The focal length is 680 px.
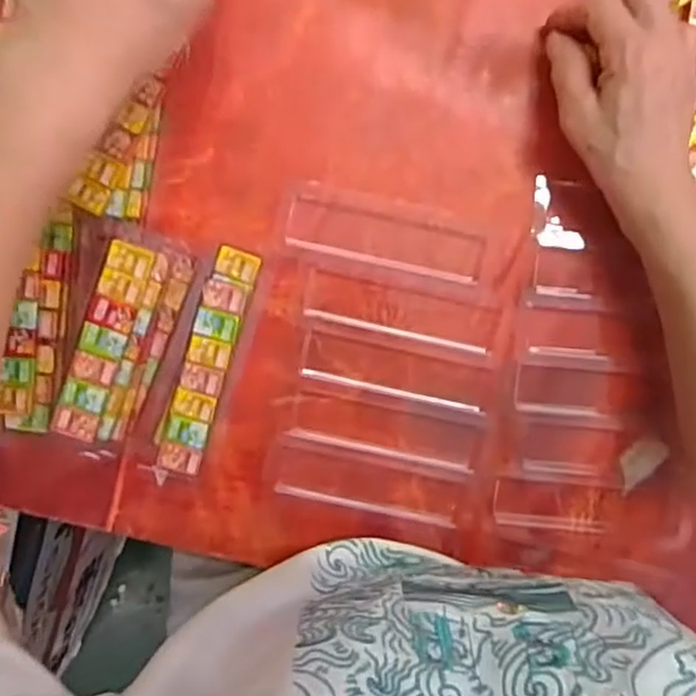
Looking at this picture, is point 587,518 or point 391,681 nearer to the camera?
point 391,681

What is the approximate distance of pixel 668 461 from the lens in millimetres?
454

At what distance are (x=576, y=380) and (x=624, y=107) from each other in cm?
17.3

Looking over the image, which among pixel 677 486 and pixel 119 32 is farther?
pixel 677 486

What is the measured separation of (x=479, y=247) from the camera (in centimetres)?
43.5

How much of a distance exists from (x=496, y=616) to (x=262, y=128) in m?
0.307

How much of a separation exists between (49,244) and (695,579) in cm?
47.1

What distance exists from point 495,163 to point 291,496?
25.1cm

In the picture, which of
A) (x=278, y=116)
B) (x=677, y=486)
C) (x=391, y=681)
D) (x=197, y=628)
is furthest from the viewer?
(x=677, y=486)

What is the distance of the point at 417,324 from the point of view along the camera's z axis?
44.3cm

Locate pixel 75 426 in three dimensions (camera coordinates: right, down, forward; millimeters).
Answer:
(-162, 47, 407)

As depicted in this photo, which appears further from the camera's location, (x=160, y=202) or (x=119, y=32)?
(x=160, y=202)

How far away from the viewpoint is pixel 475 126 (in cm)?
42.6

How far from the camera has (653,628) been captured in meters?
0.312

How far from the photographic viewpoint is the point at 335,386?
441mm

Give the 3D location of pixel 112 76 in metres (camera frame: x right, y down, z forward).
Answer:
(-0.102, -0.118, 0.297)

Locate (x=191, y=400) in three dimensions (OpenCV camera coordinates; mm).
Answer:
(-96, 32, 416)

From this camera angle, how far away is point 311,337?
0.435 m

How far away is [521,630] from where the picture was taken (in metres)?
0.316

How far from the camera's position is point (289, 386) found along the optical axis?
44.0 cm

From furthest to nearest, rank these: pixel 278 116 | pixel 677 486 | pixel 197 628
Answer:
1. pixel 677 486
2. pixel 278 116
3. pixel 197 628

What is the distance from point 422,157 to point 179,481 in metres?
0.262

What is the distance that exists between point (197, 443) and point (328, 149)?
0.199 metres
